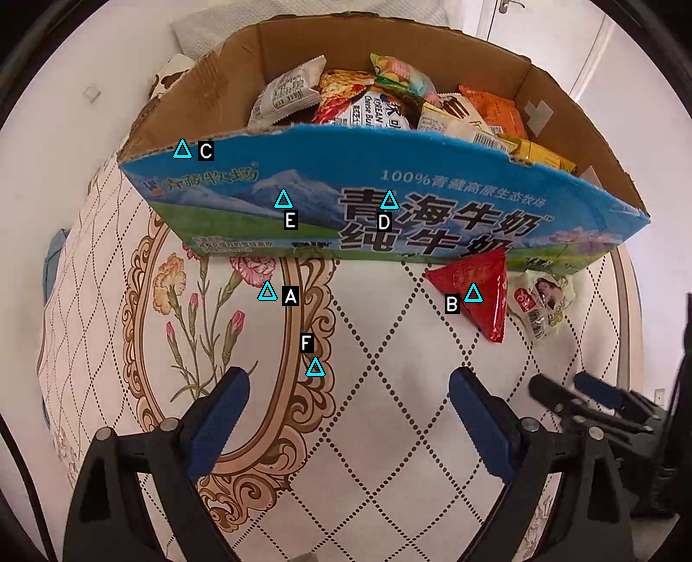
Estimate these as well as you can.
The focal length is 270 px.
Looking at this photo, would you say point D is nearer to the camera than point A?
yes
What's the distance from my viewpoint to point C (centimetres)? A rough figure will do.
Looks like 8 centimeters.
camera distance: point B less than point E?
no
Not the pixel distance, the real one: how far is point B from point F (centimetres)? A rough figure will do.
roughly 12 centimeters
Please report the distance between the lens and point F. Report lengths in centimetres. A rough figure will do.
About 18 centimeters.
